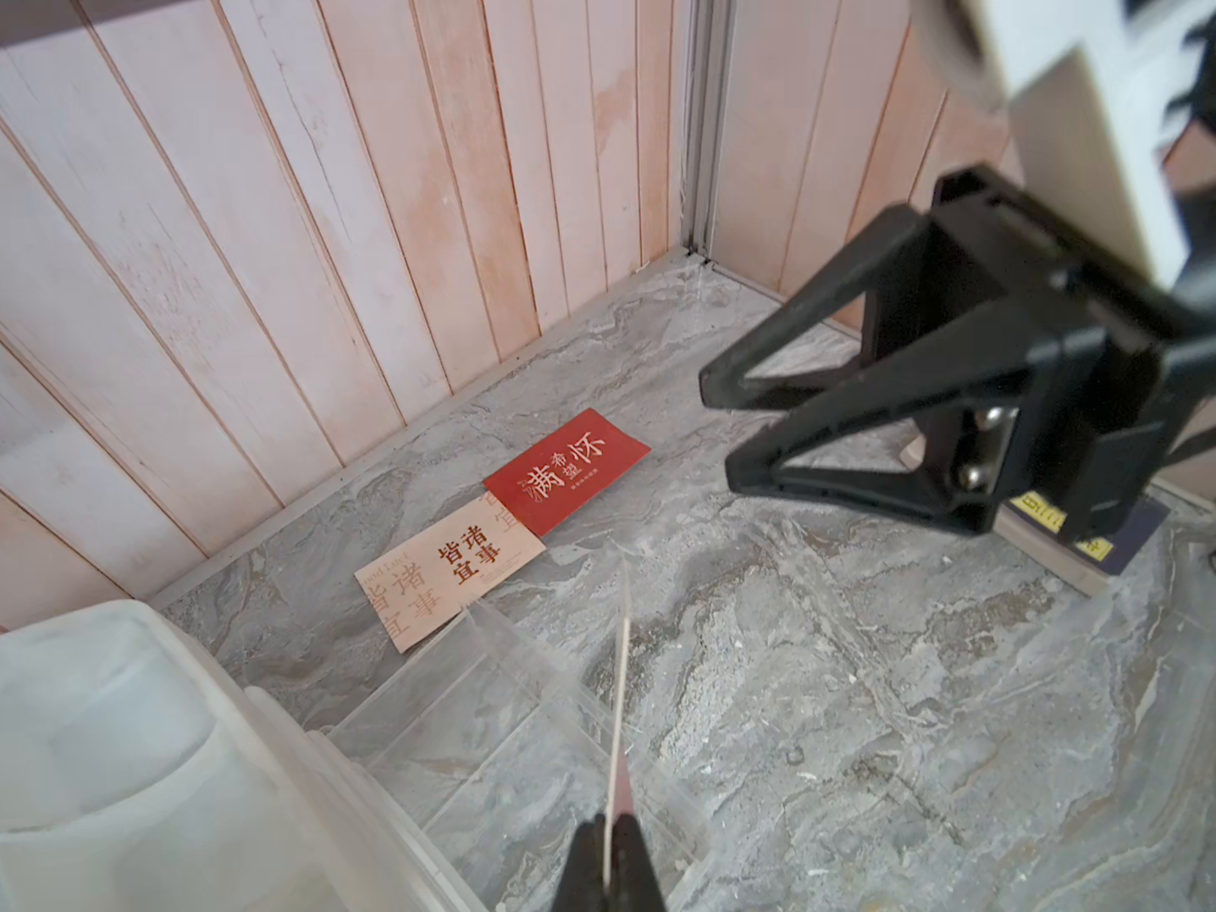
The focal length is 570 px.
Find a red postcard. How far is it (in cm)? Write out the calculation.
Position in the image: (579, 460)
Edges: (510, 511), (618, 428)
Size in the image = √((618 - 510)² + (511 - 428)²) = 136 px
Real size ≈ 13.2 cm
Depth = focal length × real size / size in the image = 570 × 13.2 / 136 = 55.3 cm
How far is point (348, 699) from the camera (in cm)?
42.8
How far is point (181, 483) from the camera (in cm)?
48.4
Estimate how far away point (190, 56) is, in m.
0.364
